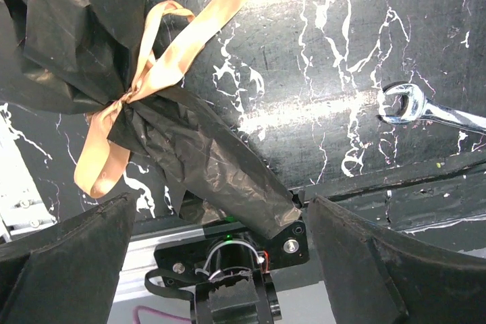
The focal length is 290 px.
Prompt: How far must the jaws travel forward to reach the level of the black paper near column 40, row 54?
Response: Approximately 9.7 centimetres

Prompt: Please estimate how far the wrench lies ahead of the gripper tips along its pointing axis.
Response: Approximately 17.4 centimetres

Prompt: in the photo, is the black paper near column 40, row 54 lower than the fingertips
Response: No

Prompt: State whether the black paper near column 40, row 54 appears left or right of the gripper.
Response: Left

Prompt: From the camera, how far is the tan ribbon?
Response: Approximately 30.3 centimetres

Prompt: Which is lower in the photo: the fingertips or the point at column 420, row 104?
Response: The fingertips

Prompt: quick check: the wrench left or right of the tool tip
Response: Right

